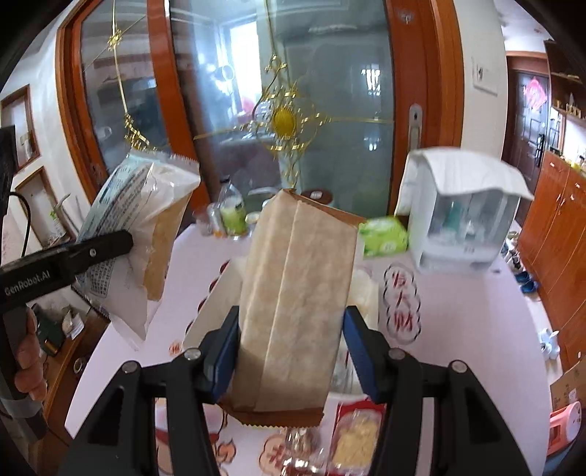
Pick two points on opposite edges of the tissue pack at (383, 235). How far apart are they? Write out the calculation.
Real size ≈ 10.1 cm
Edges: (380, 217), (387, 255)
Size in the image = √((387 - 380)² + (255 - 217)²) = 39 px
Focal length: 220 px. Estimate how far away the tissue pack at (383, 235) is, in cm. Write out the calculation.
Depth = focal length · real size / size in the image = 220 · 10.1 / 39 = 57.0 cm
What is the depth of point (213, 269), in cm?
60.4
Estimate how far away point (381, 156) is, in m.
0.54
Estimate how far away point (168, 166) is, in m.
0.14
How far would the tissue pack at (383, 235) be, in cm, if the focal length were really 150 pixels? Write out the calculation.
Depth = focal length · real size / size in the image = 150 · 10.1 / 39 = 38.8 cm
